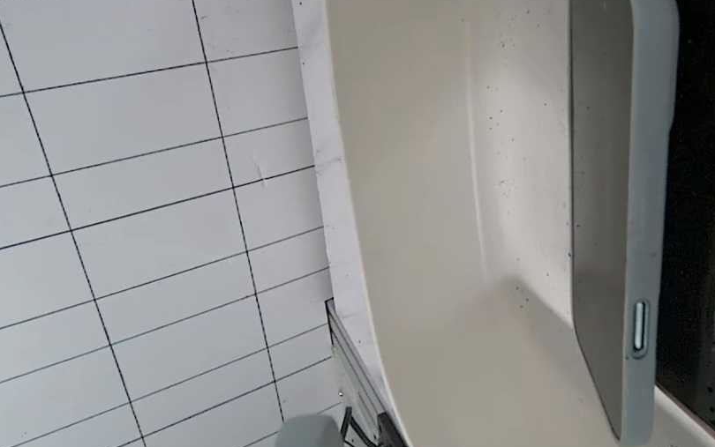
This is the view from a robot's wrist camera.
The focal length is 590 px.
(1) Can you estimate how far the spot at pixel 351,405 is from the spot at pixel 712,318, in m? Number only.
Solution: 0.728
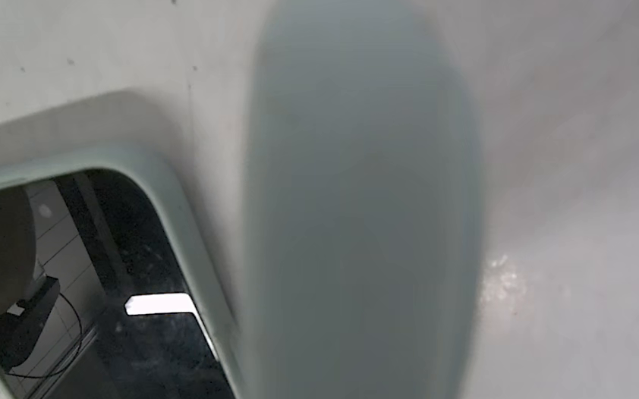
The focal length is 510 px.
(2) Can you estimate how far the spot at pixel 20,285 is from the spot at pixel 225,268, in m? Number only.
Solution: 0.053
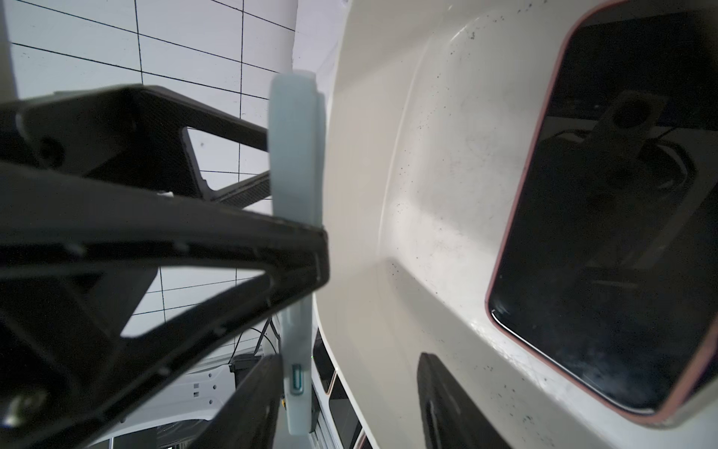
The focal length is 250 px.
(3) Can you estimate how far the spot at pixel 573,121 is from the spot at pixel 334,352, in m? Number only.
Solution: 0.203
